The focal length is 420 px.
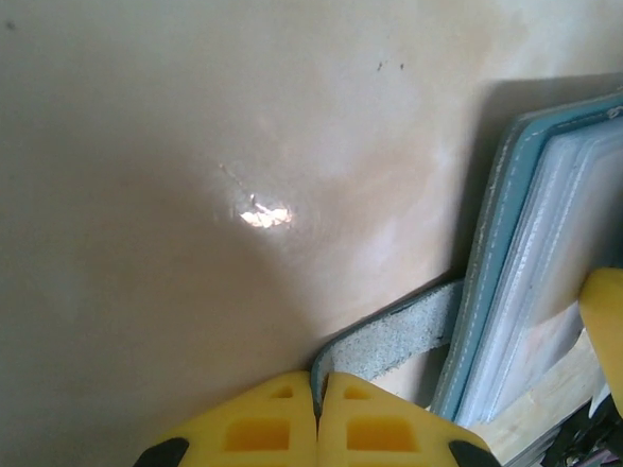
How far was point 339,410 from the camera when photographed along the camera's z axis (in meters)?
0.073

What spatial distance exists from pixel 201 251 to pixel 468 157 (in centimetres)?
5.9

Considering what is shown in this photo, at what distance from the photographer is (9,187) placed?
4.5 centimetres

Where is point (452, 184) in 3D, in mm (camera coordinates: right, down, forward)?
(30, -11, 89)

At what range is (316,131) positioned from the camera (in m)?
0.064

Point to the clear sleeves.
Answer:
(576,228)

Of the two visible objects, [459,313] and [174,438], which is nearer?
[174,438]

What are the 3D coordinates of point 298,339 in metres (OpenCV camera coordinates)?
(-0.003, 0.021, 0.084)

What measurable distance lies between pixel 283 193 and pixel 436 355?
0.079 metres

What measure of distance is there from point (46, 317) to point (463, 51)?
0.253 feet

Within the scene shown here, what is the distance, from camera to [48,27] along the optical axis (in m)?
0.041

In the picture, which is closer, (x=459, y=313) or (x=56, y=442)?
(x=56, y=442)

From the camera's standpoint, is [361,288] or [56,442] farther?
[361,288]

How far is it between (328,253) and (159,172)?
3.5 centimetres

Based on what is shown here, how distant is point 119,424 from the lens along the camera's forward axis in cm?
6.8

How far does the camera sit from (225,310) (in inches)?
2.74

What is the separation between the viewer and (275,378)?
0.282 feet

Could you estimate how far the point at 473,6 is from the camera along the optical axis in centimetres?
7.0
